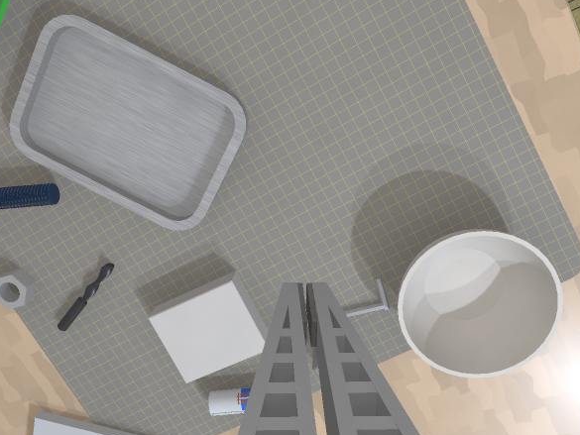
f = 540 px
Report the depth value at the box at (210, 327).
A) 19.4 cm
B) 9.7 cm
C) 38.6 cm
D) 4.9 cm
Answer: C)
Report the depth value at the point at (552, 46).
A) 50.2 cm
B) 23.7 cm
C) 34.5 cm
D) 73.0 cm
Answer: C)
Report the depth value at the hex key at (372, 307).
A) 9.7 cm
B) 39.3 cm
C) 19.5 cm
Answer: B)
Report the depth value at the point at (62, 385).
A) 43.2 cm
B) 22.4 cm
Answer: A)
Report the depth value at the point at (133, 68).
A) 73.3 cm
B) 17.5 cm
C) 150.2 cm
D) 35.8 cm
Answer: D)
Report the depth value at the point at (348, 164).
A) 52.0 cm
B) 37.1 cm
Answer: B)
